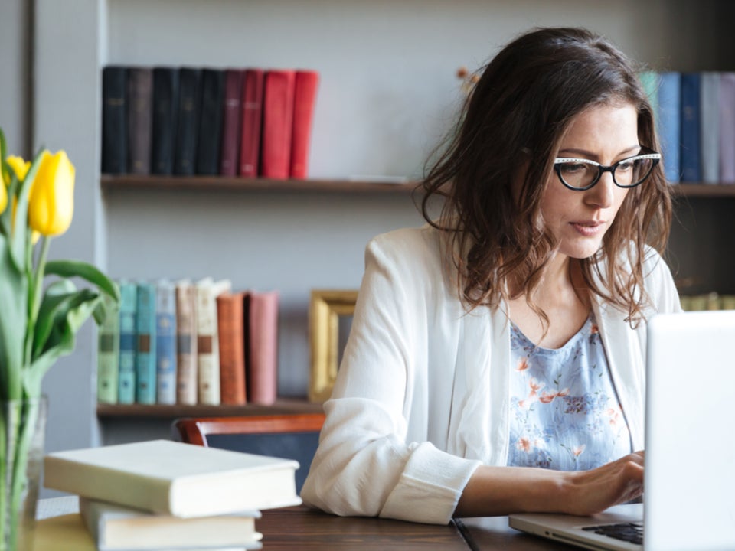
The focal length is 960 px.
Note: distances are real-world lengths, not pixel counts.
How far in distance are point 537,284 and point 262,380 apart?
48.0 inches

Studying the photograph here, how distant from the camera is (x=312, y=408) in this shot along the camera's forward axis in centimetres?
267

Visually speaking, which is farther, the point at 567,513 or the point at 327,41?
the point at 327,41

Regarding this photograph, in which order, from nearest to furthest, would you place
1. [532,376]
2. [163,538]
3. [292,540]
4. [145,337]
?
[163,538] → [292,540] → [532,376] → [145,337]

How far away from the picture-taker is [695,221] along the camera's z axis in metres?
2.88

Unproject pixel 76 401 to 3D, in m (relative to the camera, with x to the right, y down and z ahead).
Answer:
(-0.79, 0.34, 2.63)

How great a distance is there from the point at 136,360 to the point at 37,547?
176 cm

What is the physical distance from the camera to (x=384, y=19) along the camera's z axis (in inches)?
112

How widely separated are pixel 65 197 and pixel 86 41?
202 centimetres

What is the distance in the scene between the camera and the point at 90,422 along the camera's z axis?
263cm

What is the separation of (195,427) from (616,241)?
0.81 metres

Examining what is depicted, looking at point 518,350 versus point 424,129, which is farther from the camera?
point 424,129

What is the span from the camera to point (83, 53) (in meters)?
2.64

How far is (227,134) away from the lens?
103 inches

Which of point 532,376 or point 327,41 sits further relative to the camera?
point 327,41

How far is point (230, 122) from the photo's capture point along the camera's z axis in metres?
2.62

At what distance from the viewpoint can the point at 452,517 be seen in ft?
3.93

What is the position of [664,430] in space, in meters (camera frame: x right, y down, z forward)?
(0.27, 0.14, 0.86)

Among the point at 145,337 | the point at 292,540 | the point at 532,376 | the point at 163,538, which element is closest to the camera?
the point at 163,538

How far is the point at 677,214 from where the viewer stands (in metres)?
2.92

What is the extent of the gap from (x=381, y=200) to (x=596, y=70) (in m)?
1.44

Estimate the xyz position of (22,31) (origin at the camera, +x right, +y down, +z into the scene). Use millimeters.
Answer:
(-944, -669, 2675)

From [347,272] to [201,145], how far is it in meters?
0.57
